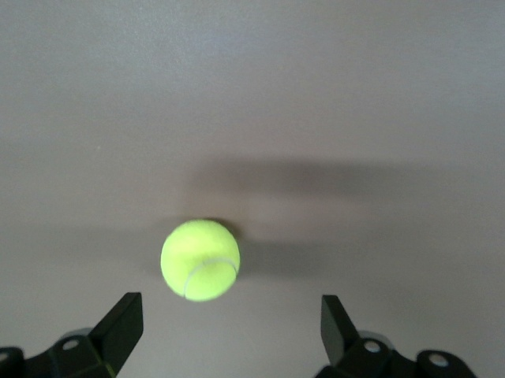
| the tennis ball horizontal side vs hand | left |
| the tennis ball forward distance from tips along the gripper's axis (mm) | 67 |
